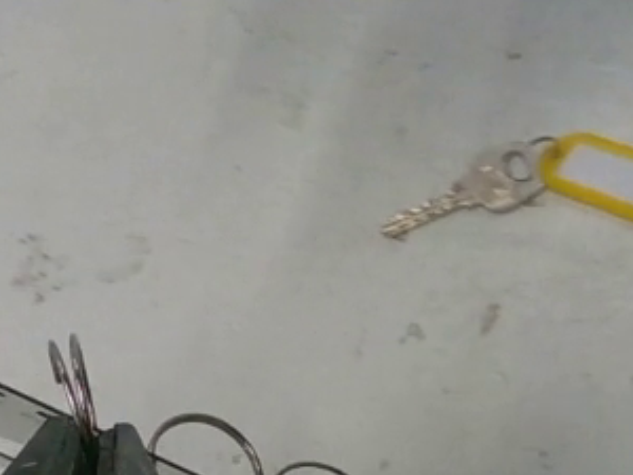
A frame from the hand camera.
farther one between point (169, 440) and point (509, 461) - Point (169, 440).
point (321, 136) depth value - 36.0 cm.
depth of point (560, 239) - 30.5 cm.
depth of point (410, 180) - 33.7 cm.
viewer distance to point (104, 311) - 35.6 cm.
